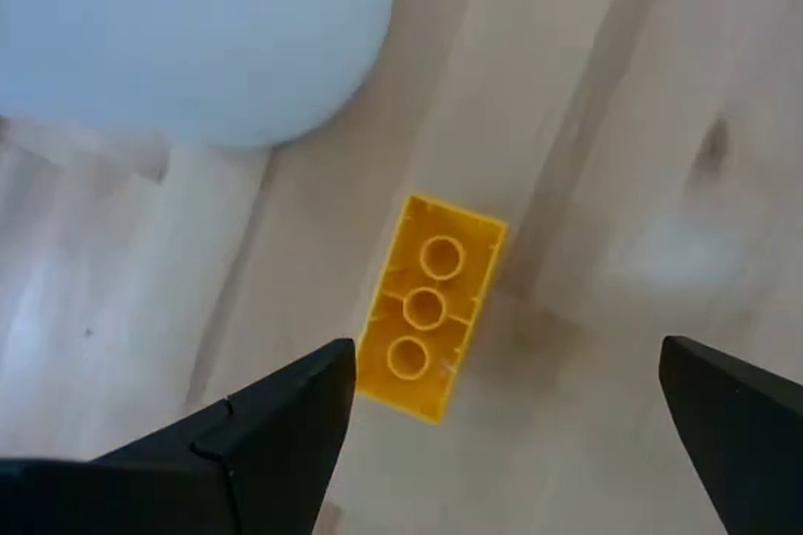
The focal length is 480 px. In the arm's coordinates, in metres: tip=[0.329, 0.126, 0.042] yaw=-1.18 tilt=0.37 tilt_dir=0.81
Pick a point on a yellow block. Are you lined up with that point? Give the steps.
Yellow block: pixel (430, 309)
Spot straight below the gripper: (522, 326)
Offset right in the image ≈ -0.026 m
Offset up in the image ≈ 0.007 m
Image right, in the arm's axes = (cos(yaw), sin(yaw)) = (cos(-1.18), sin(-1.18)) = (0.381, -0.925)
Image up, in the arm's axes = (-sin(yaw), cos(yaw)) = (0.925, 0.381)
Move = offset right · image right + offset up · image up = -0.026 · (0.381, -0.925) + 0.007 · (0.925, 0.381) = (-0.003, 0.027) m
Goal = tip + move = (0.329, 0.126) + (-0.003, 0.027) = (0.326, 0.153) m
Distance to move = √((-0.003)² + 0.027²) = 0.027 m
Lined up (within 0.02 m)? 0.027 ≥ 0.02, so no
